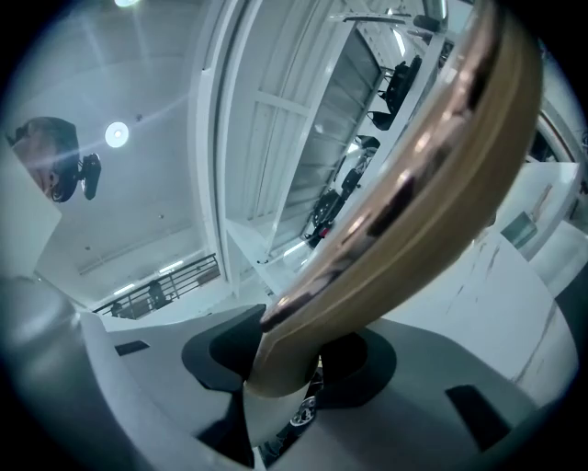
<question>Tell me whether the spot at pixel (251, 139) is closer to the camera than the spot at pixel (211, 200).</question>
<answer>Yes</answer>
<question>which is nearer, the spot at pixel (323, 120) or the spot at pixel (324, 161)</question>
<answer>spot at pixel (323, 120)</answer>
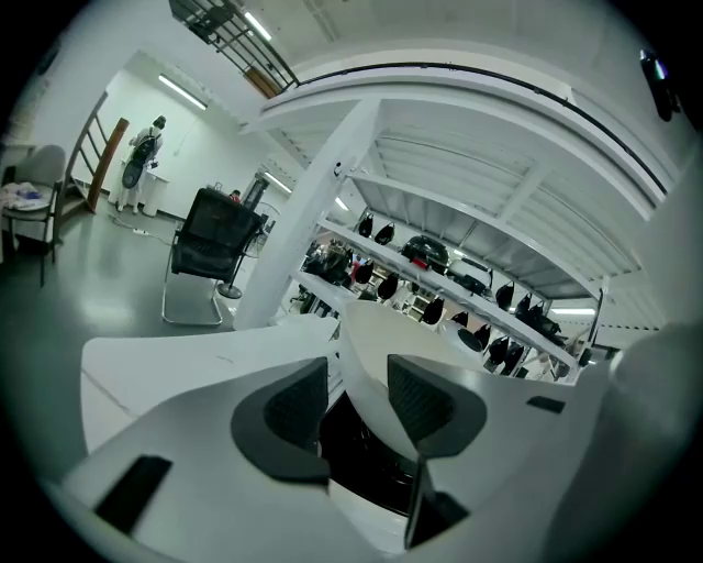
<question>Tell me whether the spot at pixel (244, 190) is closer to the camera than the spot at pixel (261, 194).</question>
<answer>Yes</answer>
<question>which is nearer, the spot at pixel (222, 188) or the spot at pixel (490, 310)</question>
<answer>spot at pixel (490, 310)</answer>
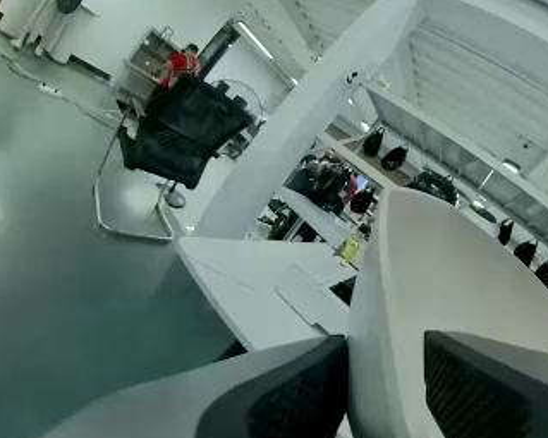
<question>Tell me whether the spot at pixel (303, 285) is closer to the camera than the spot at pixel (229, 243).</question>
<answer>Yes</answer>
<question>which is nearer, the spot at pixel (476, 59) or the spot at pixel (275, 98)</question>
<answer>spot at pixel (476, 59)</answer>
